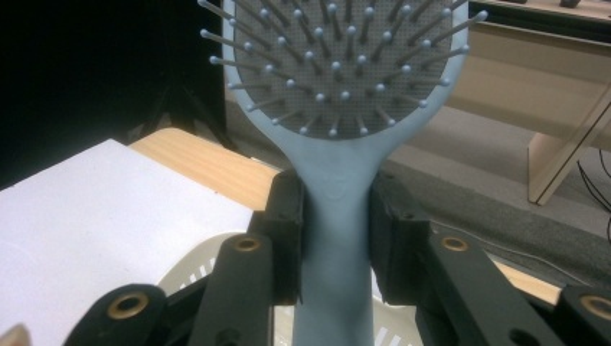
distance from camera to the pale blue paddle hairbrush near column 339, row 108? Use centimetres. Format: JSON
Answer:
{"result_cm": 8.6}
